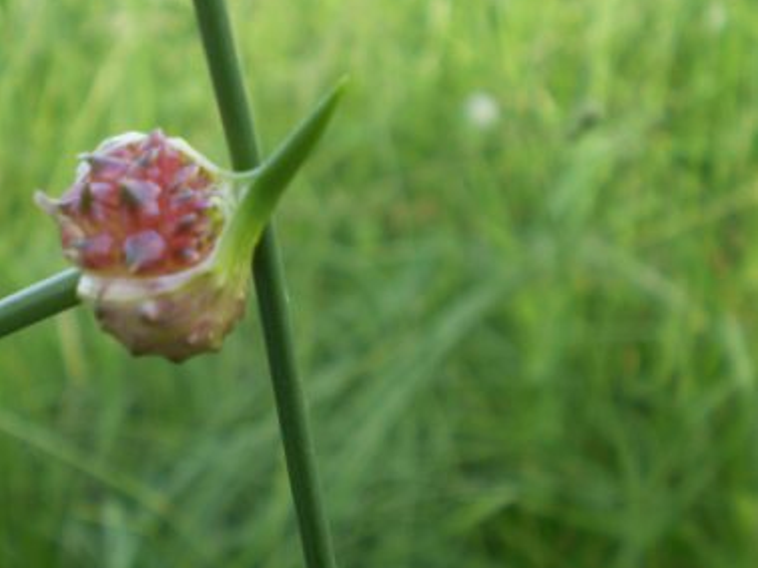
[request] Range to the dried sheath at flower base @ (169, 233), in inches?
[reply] 6.8in.
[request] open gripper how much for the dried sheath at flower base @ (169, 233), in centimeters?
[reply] 1.5cm.
